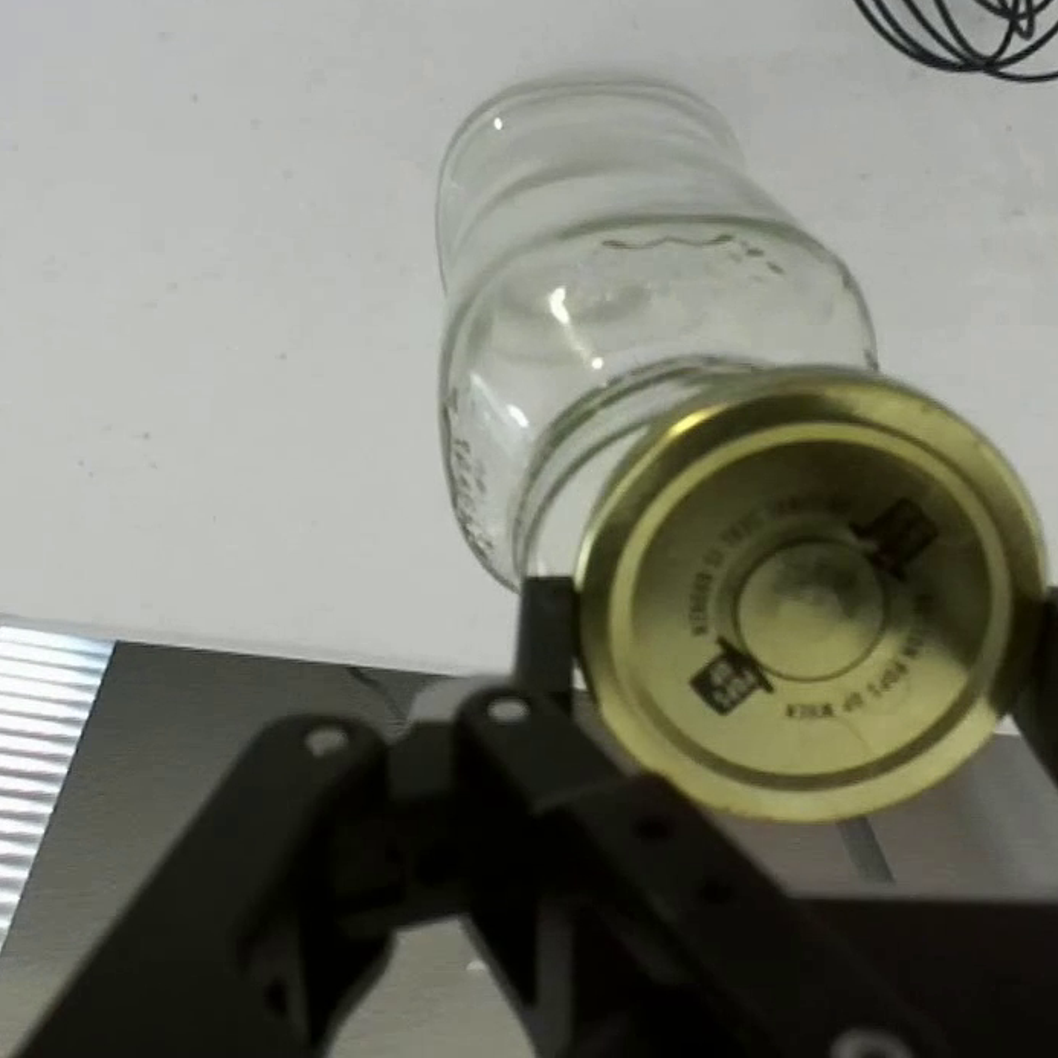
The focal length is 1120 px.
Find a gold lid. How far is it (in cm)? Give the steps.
Pixel: (811, 564)
Edge pixels: (586, 535), (1029, 653)
Size in pixels = sqrt((1029 - 586)**2 + (653 - 535)**2) = 458 px
True size ~ 6.4 cm
Distance = focal length * true size / size in pixels = 1120 * 6.4 / 458 = 15.7 cm
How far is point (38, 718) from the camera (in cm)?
88.4
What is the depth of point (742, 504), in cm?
15.4
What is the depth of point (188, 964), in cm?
8.4
